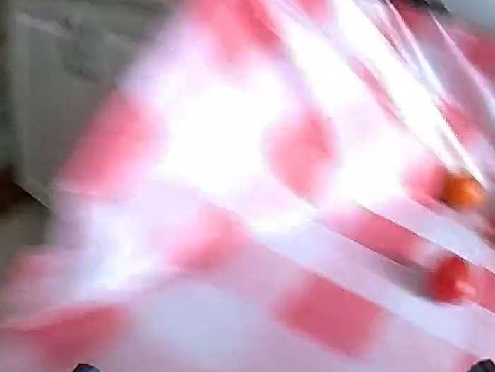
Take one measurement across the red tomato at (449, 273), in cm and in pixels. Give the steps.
Physical span ≈ 3.2 cm
Endpoints: (446, 256), (454, 302)
Span in pixels = √((454 − 446)² + (302 − 256)²) = 47 px
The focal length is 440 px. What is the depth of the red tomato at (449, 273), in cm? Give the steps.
Distance = focal length × physical span / span in pixels = 440 × 3.2 / 47 = 30.0 cm
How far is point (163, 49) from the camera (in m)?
0.22
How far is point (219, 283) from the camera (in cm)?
26.4
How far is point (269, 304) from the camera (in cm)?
25.9
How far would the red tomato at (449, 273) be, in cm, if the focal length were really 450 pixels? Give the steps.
Distance = focal length × physical span / span in pixels = 450 × 3.2 / 47 = 30.6 cm
